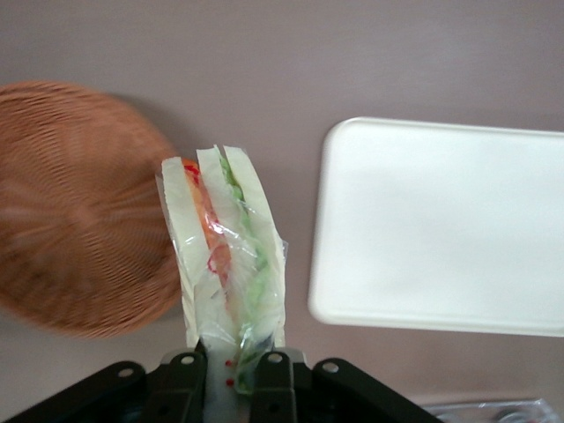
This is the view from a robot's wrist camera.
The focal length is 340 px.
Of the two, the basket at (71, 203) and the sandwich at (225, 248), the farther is the basket.
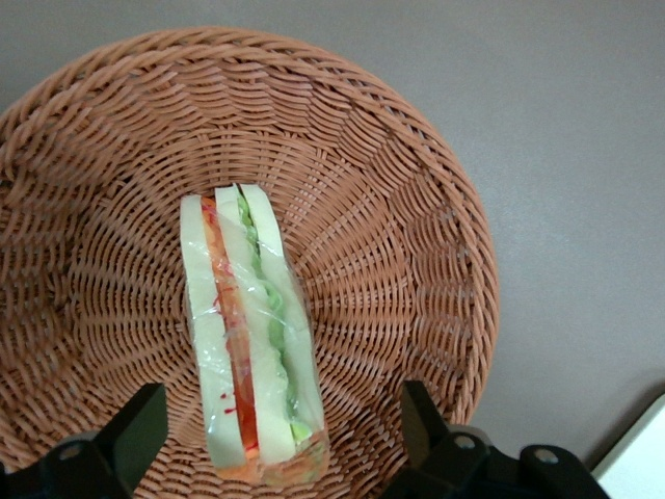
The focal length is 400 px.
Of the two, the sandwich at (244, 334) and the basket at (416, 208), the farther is the basket.
